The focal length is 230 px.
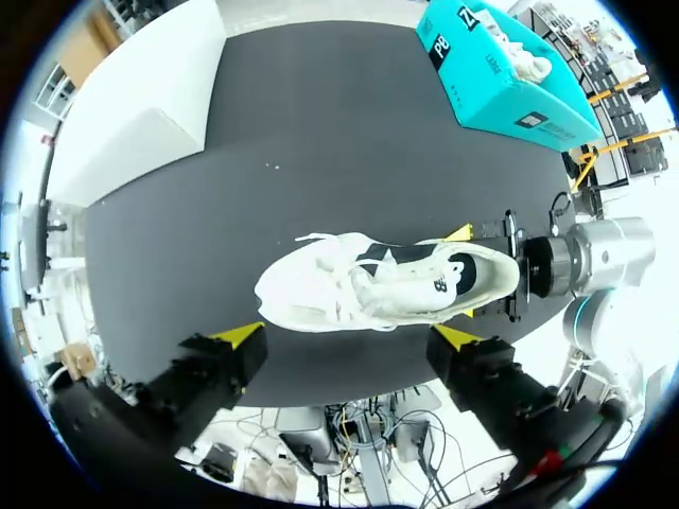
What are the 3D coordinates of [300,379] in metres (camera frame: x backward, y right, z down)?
(-0.277, -0.062, 0.184)

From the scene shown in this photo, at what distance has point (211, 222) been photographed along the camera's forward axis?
264 millimetres

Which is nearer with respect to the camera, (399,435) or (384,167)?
(384,167)

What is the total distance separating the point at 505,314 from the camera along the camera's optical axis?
308 millimetres

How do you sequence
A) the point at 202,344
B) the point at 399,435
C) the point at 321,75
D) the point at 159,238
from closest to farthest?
the point at 202,344 < the point at 159,238 < the point at 321,75 < the point at 399,435

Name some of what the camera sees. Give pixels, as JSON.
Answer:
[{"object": "shoe", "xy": [371, 280]}, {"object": "teal shoebox", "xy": [499, 74]}]

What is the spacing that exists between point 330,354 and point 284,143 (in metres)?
0.294

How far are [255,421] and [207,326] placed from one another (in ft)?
4.142

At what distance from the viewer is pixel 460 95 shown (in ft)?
0.858

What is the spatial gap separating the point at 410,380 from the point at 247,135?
0.437 m

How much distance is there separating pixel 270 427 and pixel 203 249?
1.369 meters

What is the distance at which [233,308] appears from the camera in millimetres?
268

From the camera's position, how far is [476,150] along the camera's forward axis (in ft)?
0.986

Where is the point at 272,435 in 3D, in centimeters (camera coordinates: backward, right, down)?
(-100.4, -46.1, 118.8)

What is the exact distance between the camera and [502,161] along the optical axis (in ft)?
1.005

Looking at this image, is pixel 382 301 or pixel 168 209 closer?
pixel 382 301

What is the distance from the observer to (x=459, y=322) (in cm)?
29.7

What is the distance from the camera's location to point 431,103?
0.962 feet
